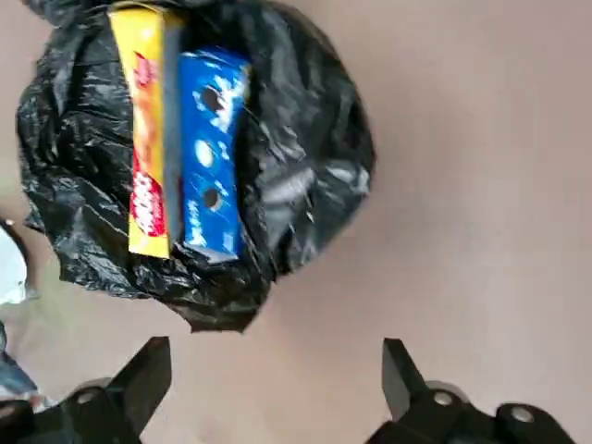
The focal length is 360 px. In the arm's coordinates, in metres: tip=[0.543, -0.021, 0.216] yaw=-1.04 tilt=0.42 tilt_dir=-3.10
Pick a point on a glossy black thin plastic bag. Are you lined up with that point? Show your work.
Glossy black thin plastic bag: at (305, 161)
Spot straight below the gripper: (333, 188)
Offset right in the picture ~ -0.012 m
Offset up in the picture ~ 0.045 m
Picture right, in the arm's axes = (cos(yaw), sin(yaw)) = (cos(-1.04), sin(-1.04)) = (0.506, -0.862)
Picture up, in the arm's axes = (-sin(yaw), cos(yaw)) = (0.862, 0.506)
Move = offset right * picture right + offset up * picture up = -0.012 * (0.506, -0.862) + 0.045 * (0.862, 0.506) = (0.033, 0.033) m
Goal = tip + move = (0.543, -0.021) + (0.033, 0.033) = (0.576, 0.012) m
Length of the move = sqrt(0.033**2 + 0.033**2) = 0.047 m
Lined up (within 0.02 m)? 0.047 >= 0.02, so no
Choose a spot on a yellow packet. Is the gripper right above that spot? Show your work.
Yellow packet: at (146, 30)
Spot straight below the gripper: (333, 188)
Offset right in the picture ~ -0.124 m
Offset up in the picture ~ 0.123 m
Picture right, in the arm's axes = (cos(yaw), sin(yaw)) = (cos(-1.04), sin(-1.04)) = (0.506, -0.862)
Picture up, in the arm's axes = (-sin(yaw), cos(yaw)) = (0.862, 0.506)
Move = offset right * picture right + offset up * picture up = -0.124 * (0.506, -0.862) + 0.123 * (0.862, 0.506) = (0.043, 0.169) m
Goal = tip + move = (0.543, -0.021) + (0.043, 0.169) = (0.586, 0.148) m
Length of the move = sqrt(0.043**2 + 0.169**2) = 0.174 m
Lined up (within 0.02 m)? 0.174 >= 0.02, so no
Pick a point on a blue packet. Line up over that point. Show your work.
Blue packet: at (213, 74)
Spot straight below the gripper: (333, 188)
Offset right in the picture ~ -0.091 m
Offset up in the picture ~ 0.093 m
Picture right, in the arm's axes = (cos(yaw), sin(yaw)) = (cos(-1.04), sin(-1.04)) = (0.506, -0.862)
Picture up, in the arm's axes = (-sin(yaw), cos(yaw)) = (0.862, 0.506)
Move = offset right * picture right + offset up * picture up = -0.091 * (0.506, -0.862) + 0.093 * (0.862, 0.506) = (0.034, 0.126) m
Goal = tip + move = (0.543, -0.021) + (0.034, 0.126) = (0.577, 0.105) m
Length of the move = sqrt(0.034**2 + 0.126**2) = 0.131 m
Lined up to begin with (within 0.02 m)? 0.131 >= 0.02, so no
